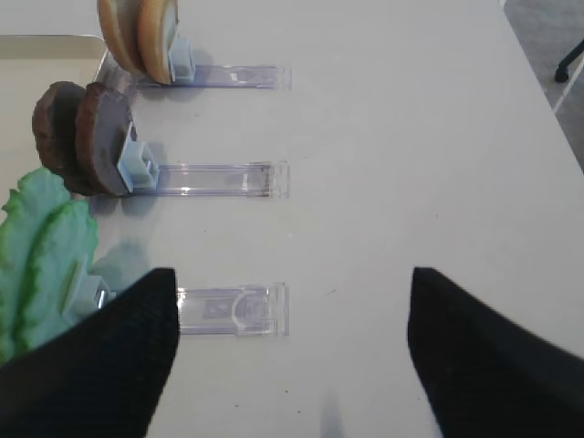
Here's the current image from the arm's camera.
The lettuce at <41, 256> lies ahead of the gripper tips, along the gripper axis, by 113 mm.
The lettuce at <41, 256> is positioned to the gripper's left.
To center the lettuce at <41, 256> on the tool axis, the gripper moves 137 mm left and 48 mm down.
